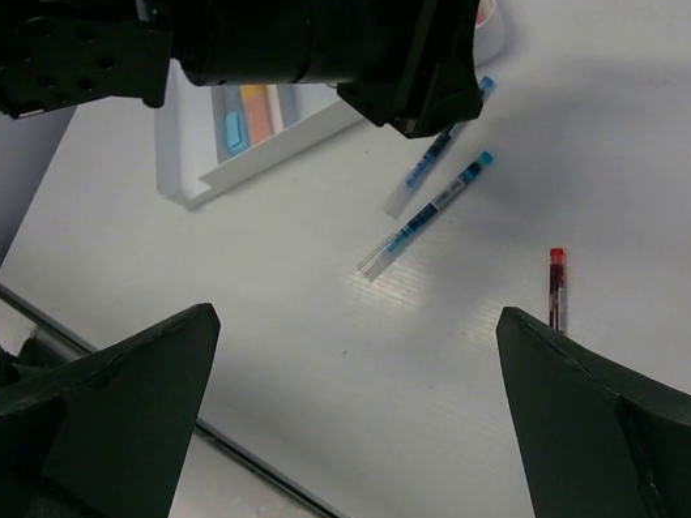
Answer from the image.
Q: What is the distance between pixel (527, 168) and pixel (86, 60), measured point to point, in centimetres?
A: about 29.9 centimetres
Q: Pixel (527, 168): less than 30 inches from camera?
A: yep
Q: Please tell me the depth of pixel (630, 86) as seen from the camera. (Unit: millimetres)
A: about 358 millimetres
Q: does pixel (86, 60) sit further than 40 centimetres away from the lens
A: nope
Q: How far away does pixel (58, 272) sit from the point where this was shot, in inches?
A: about 25.6 inches
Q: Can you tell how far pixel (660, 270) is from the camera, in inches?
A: about 12.5 inches
